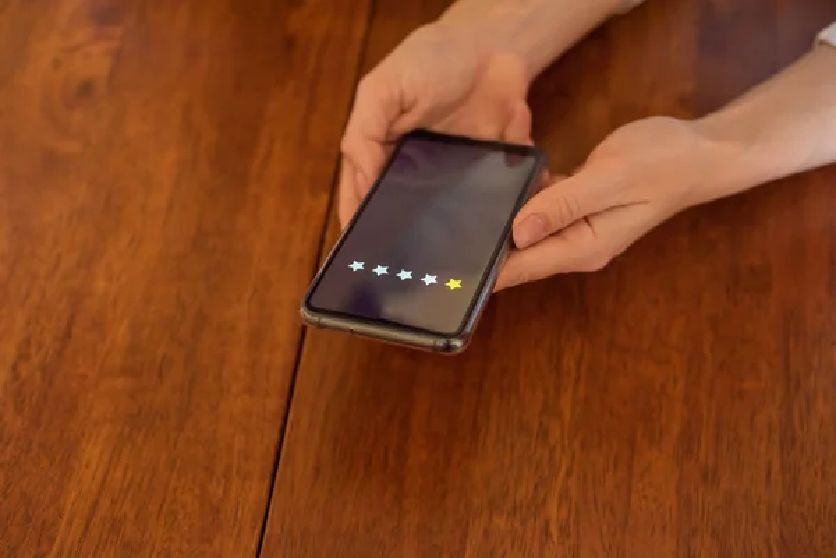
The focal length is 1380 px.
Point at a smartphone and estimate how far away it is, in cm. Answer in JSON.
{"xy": [427, 243], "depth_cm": 65.5}
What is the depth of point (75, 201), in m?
0.712
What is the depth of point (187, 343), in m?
0.664
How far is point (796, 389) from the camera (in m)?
0.641
